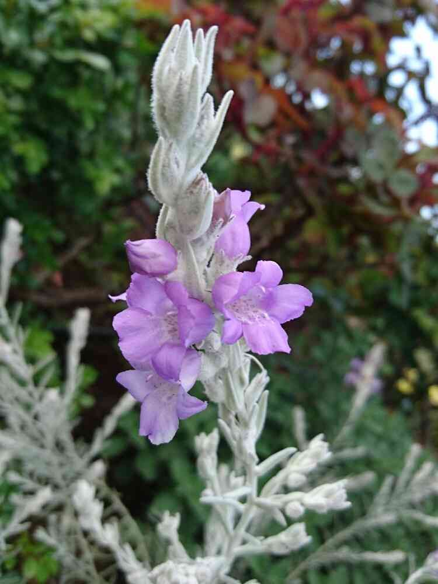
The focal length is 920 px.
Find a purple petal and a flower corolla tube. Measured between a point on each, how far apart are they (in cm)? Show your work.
Purple petal: pixel (160, 414), depth ≈ 20.5 cm
Flower corolla tube: pixel (162, 326), depth ≈ 20.2 cm
Difference across the image ≈ 2.0 cm
Depth difference = 20.5 - 20.2 = 0.3 cm
Straight-line distance = √(difference across the image² + depth difference²) = √(2.0² + 0.3²) = 2.0 cm
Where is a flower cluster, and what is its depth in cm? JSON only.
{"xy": [192, 254], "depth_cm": 20.0}
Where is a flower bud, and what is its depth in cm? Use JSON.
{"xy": [195, 207], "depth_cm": 19.3}
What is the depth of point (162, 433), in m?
0.204
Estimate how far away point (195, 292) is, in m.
0.203
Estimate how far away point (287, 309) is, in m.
0.207
